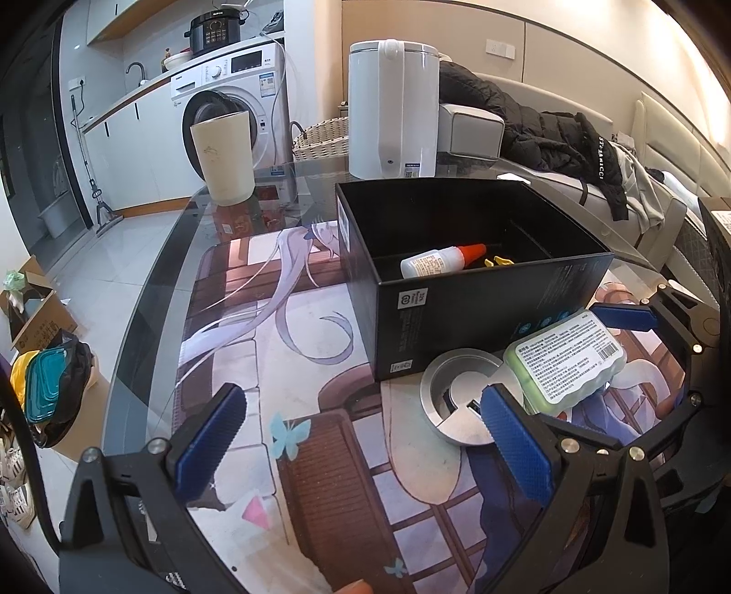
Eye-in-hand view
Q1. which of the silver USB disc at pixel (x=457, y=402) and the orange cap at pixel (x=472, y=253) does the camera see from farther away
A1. the orange cap

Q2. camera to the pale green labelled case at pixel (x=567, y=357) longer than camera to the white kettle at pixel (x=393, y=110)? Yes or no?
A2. no

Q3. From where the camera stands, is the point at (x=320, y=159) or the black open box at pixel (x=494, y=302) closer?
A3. the black open box at pixel (x=494, y=302)

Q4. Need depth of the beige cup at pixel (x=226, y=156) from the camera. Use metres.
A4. roughly 0.298 m

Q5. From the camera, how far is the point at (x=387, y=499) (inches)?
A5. roughly 4.3 in

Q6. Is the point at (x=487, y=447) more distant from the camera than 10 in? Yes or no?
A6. no

